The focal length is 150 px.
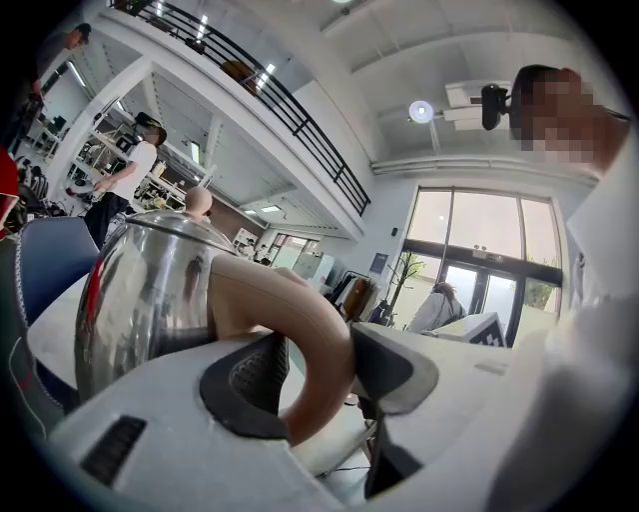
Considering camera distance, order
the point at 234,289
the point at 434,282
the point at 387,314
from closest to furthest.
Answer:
the point at 234,289, the point at 387,314, the point at 434,282

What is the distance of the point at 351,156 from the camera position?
3.497 meters

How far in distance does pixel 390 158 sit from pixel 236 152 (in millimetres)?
4364

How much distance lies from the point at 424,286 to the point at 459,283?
2.318ft

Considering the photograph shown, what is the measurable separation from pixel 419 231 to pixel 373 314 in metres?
2.226

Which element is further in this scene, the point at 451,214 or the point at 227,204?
the point at 227,204

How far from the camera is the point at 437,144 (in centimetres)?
270.9

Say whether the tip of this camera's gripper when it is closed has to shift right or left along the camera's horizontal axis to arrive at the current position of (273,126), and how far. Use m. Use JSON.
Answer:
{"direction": "left", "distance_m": 0.705}

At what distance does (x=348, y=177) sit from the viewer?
11.391 feet

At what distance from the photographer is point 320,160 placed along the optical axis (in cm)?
286.4

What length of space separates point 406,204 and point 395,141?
6.972ft

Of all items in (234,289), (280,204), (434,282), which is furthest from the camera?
(280,204)

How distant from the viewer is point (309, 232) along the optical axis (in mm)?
5185

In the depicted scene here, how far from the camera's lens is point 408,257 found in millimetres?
1608

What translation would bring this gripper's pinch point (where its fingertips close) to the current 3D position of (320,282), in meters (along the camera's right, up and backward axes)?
(0.007, -0.613, -3.242)

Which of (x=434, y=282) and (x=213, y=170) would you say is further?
(x=434, y=282)

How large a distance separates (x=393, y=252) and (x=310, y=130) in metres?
3.091

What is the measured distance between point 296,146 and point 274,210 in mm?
2291

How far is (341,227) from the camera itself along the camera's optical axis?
3.461 meters

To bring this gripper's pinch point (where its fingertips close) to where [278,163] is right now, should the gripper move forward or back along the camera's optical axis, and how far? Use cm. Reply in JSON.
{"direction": "forward", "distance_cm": 204.9}

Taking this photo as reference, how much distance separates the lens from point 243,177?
3.655 metres

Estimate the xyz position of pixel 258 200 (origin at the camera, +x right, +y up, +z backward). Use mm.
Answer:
(-2010, 1696, -4531)

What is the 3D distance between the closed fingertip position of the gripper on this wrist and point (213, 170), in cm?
231.3

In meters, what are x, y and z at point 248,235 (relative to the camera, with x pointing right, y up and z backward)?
(-2.917, 0.706, -5.734)

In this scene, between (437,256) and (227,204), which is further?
(227,204)

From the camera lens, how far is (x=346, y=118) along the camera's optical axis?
9.947 ft

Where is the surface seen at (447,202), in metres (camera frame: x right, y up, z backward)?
(3.160, 1.252, -2.985)
